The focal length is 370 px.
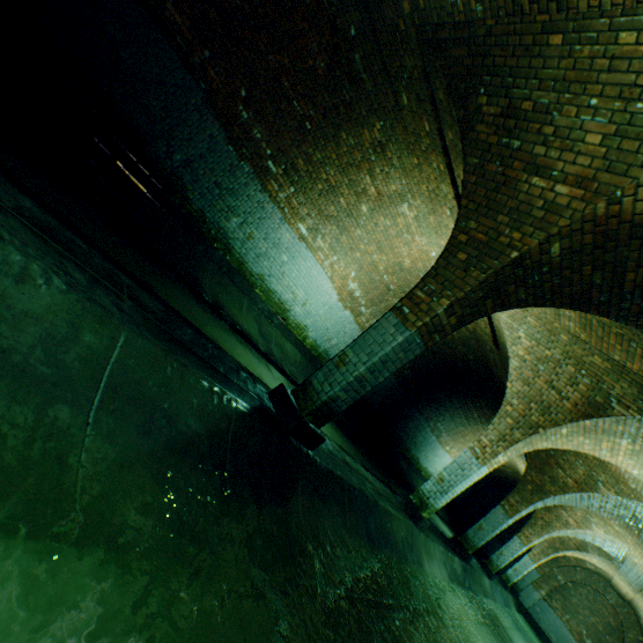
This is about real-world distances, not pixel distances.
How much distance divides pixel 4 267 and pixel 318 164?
21.9ft

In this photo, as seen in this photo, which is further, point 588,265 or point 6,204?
point 588,265

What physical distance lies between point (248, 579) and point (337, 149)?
7.18m

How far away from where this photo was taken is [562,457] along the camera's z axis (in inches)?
418

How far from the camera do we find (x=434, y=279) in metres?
4.46

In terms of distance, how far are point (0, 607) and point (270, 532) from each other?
2.04 meters

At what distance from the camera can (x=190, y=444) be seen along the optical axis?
9.13ft

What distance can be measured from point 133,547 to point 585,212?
431 centimetres

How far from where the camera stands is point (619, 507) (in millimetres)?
10044

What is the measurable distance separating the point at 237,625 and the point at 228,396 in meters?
1.61

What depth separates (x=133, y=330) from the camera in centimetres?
262

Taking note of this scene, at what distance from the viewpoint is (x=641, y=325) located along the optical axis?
14.5ft

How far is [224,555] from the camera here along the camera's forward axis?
2.48 m

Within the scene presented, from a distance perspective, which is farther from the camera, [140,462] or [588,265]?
[588,265]

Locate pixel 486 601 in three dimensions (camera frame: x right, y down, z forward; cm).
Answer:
(505, 858, 1182)

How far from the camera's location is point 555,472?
1082cm

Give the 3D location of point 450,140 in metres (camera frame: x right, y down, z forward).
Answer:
(1.97, -2.79, 5.59)

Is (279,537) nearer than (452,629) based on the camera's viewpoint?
Yes

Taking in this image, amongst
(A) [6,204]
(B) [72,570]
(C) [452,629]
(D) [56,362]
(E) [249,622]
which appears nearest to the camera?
(B) [72,570]

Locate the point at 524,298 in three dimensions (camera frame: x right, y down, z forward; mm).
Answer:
(2405, -280, 4420)

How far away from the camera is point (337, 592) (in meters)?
3.57

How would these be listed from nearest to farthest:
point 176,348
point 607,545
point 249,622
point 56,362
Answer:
point 56,362, point 249,622, point 176,348, point 607,545

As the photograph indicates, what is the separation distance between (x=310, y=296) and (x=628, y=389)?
6674 millimetres
